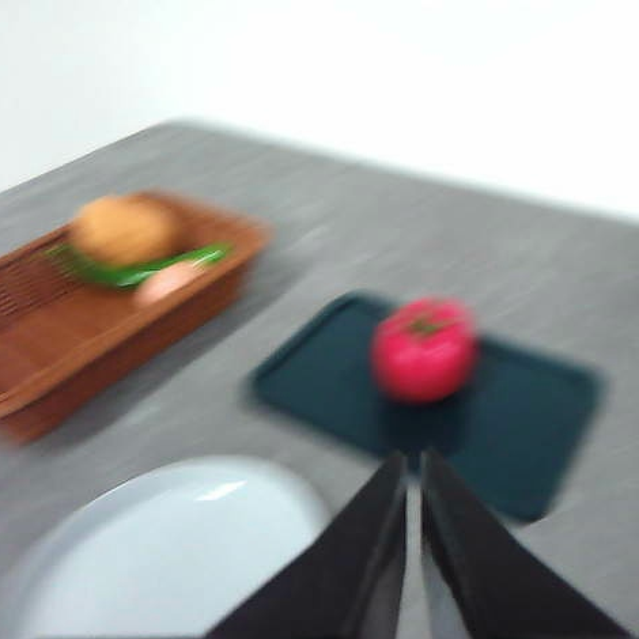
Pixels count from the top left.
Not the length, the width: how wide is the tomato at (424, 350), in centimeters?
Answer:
8
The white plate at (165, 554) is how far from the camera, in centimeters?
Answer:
39
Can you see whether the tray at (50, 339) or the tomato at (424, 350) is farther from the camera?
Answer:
tray
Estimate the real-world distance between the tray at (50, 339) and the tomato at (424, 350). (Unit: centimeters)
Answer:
35
